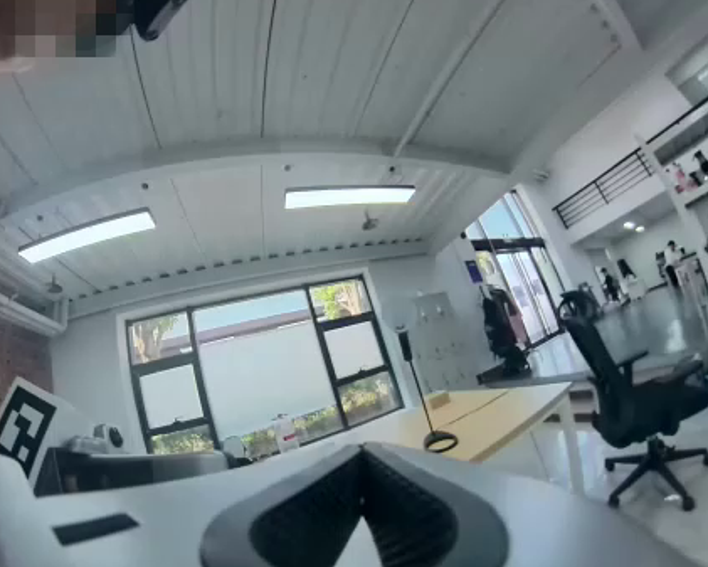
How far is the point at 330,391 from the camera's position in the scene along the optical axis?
3.236 meters

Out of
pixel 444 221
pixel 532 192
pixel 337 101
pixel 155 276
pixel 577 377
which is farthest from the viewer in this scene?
pixel 532 192

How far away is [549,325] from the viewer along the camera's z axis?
467.5cm

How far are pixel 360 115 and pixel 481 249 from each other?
405.5 centimetres

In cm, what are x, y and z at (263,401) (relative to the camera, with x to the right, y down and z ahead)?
(-118.7, 148.6, 295.0)

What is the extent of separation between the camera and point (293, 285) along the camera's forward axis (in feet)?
11.994

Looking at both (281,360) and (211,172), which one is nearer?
(211,172)

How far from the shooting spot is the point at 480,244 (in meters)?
4.950

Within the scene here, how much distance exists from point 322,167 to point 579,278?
5.771 metres

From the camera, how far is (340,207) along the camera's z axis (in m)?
2.839

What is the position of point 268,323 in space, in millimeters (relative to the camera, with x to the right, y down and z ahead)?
(-1190, 540, 3391)

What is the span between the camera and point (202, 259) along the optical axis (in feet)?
9.371

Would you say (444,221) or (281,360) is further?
(444,221)

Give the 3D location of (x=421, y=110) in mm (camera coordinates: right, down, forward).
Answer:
(464, -1254, 1651)

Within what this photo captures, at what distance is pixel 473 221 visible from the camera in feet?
10.960

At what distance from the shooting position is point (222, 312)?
129.12 inches

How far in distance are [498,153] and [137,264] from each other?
426.0 centimetres

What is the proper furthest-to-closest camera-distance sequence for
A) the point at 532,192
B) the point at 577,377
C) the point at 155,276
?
the point at 532,192 → the point at 155,276 → the point at 577,377

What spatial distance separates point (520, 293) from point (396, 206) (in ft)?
11.726

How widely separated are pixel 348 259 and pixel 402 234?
951 millimetres

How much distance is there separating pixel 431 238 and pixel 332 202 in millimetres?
2524

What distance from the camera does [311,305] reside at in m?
3.676

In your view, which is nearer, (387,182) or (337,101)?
(337,101)
